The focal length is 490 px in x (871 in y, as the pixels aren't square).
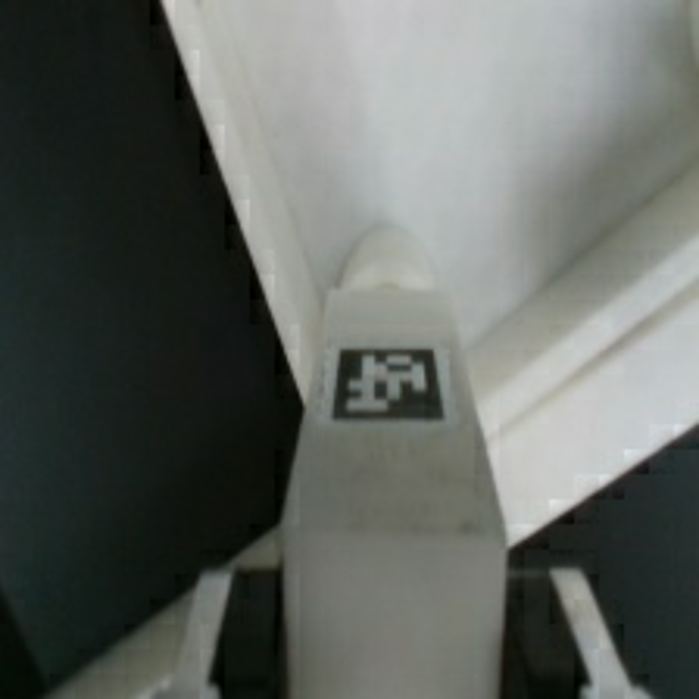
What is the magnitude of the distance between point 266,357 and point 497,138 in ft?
0.290

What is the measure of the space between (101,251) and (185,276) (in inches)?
1.17

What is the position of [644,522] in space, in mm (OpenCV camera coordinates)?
(104, 36, 178)

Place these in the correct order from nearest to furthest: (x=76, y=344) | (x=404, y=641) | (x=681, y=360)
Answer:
(x=404, y=641) → (x=681, y=360) → (x=76, y=344)

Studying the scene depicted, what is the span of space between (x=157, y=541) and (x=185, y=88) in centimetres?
10.0

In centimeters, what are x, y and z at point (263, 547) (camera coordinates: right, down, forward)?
(-3.5, 4.4, 18.8)

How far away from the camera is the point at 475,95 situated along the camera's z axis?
15.3 cm

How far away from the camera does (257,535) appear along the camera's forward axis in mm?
193

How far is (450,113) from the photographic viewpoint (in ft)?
0.506

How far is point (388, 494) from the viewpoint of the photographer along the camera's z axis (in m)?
0.071

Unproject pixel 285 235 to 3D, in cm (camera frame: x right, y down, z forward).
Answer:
(-2.1, -1.9, 15.1)

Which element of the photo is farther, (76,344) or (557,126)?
(76,344)

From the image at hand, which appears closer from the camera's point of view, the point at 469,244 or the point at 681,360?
the point at 681,360

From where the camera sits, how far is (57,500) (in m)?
0.195

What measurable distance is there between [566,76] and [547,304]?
3.9 cm

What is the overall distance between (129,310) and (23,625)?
100 millimetres

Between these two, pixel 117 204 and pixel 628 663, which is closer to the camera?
pixel 117 204

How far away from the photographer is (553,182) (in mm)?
156

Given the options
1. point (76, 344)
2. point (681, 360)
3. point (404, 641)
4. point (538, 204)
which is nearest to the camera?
point (404, 641)

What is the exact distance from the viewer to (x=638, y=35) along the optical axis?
0.146 meters

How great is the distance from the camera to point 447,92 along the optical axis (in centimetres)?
15.3

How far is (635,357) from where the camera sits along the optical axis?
137mm

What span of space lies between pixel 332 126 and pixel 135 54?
0.211 feet
